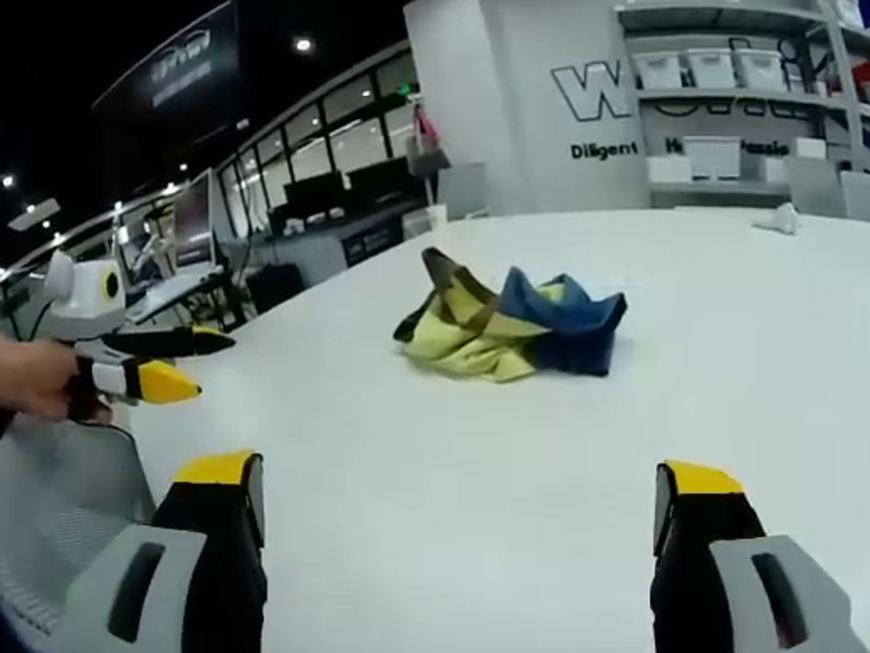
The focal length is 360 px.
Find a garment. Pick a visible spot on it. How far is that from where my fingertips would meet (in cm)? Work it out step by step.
Where the fingertips would meet: at (482, 446), depth ≈ 12.8 cm
Garment: at (469, 329), depth ≈ 37.3 cm
Forward = object depth − fingertip depth = 37.3 − 12.8 = 24.5 cm
Right of the fingertips ≈ 0.6 cm
Down from the fingertips ≈ -2.5 cm
Total distance = √(forward² + right² + down²) = √(24.5² + 0.6² + (-2.5)²) = 24.6 cm
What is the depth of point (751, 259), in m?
0.46
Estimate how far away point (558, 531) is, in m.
0.18
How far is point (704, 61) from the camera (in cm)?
127.6
